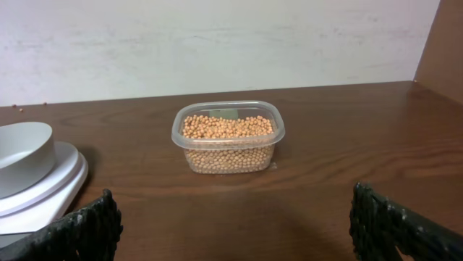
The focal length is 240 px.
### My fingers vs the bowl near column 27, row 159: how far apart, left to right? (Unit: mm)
Left 233 mm

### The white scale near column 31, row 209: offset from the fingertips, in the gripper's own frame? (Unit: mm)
Left 238 mm, down 132 mm, forward 140 mm

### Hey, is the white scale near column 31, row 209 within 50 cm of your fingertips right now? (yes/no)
Yes

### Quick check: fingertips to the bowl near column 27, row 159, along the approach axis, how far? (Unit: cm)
15.6 cm

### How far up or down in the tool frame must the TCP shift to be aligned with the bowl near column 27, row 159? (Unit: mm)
Down 71 mm

